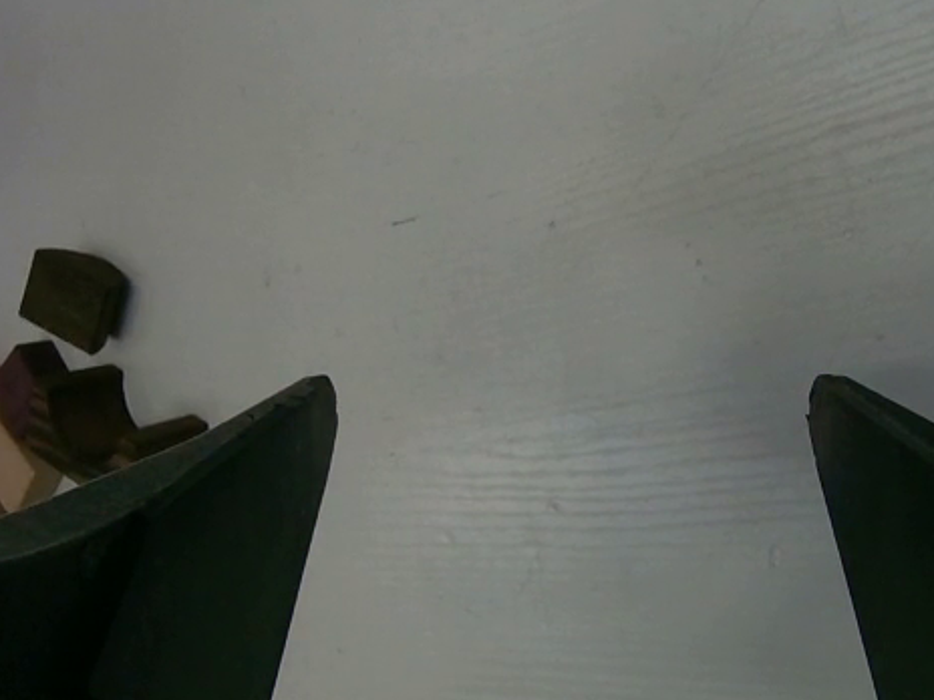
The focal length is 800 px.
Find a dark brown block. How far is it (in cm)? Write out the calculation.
Location: (77, 294)
Opposite edges: (27, 288), (121, 311)
Size in pixels = √((121 - 27)² + (311 - 288)²) = 97 px
Real size ≈ 3.6 cm
Distance from the camera = focal length · real size / size in pixels = 800 · 3.6 / 97 = 29.7 cm
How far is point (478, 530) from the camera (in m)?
0.24
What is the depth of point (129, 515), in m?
0.08
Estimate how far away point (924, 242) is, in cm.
17.8
